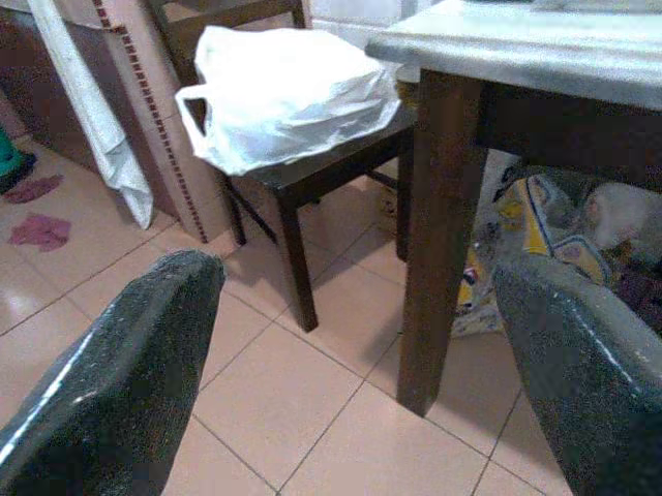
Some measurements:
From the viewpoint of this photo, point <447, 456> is 77.3 centimetres away.
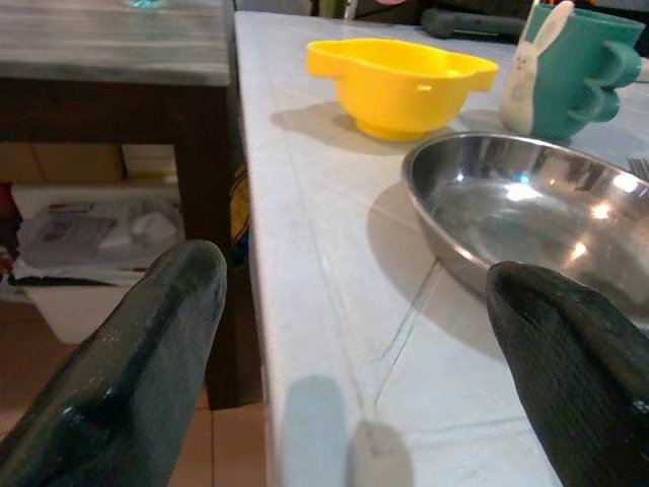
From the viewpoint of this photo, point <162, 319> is 6.7 centimetres away.
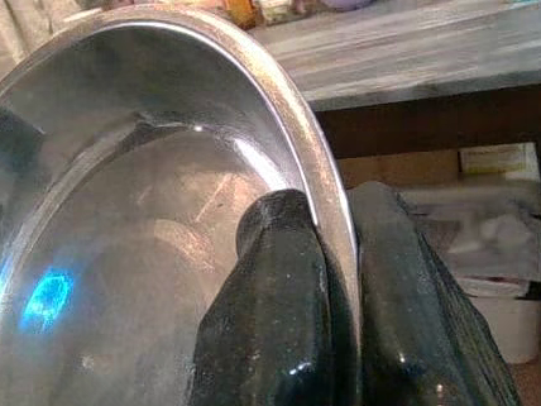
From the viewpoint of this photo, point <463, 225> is 100.5 centimetres away.
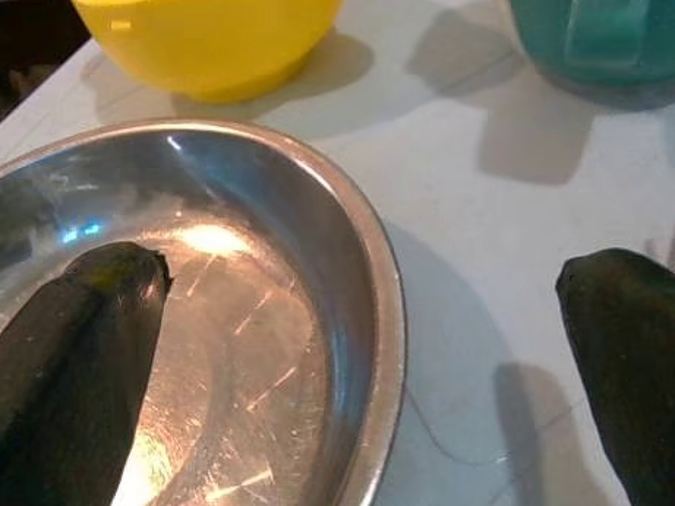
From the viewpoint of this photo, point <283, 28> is 19.1 centimetres away.
